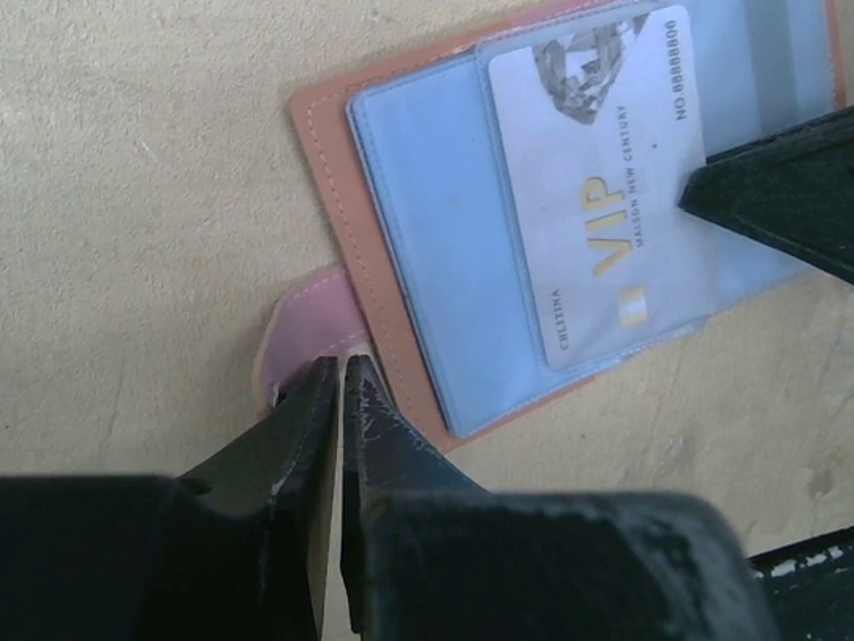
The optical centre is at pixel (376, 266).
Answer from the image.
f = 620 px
- from the fingertips to the pale VIP card, what's the x, y, z offset in centimetres? axes are x right, y down, z forward.
= [6.4, -6.6, 0.7]
